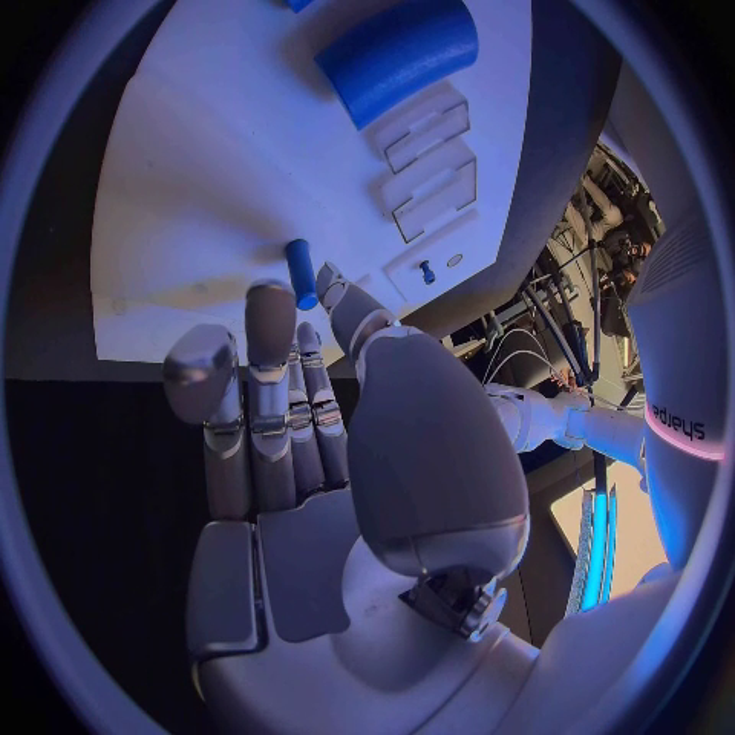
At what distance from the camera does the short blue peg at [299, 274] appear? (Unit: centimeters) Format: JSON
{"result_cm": 12.1}
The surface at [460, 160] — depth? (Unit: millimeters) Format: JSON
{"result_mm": 96}
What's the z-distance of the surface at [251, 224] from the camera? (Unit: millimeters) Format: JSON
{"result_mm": 107}
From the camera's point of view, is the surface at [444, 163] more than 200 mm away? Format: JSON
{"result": false}
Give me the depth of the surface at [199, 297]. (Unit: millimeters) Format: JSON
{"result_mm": 131}
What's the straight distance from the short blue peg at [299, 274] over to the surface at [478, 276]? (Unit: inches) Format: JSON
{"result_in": 13.2}
